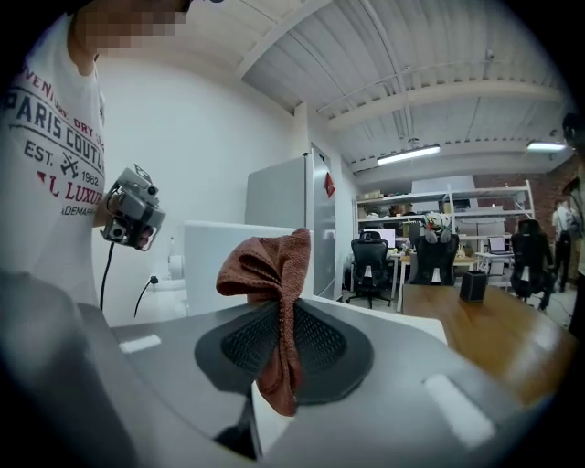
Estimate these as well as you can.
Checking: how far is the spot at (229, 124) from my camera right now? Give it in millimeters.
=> 1029 millimeters.
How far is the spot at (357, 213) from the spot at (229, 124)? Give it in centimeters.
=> 293.6 centimeters.
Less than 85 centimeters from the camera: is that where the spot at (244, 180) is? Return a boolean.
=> False
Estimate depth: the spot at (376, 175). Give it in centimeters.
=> 306.1 centimeters.
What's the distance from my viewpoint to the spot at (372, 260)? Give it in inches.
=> 69.5 inches.
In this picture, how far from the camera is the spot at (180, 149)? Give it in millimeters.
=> 762 millimeters.
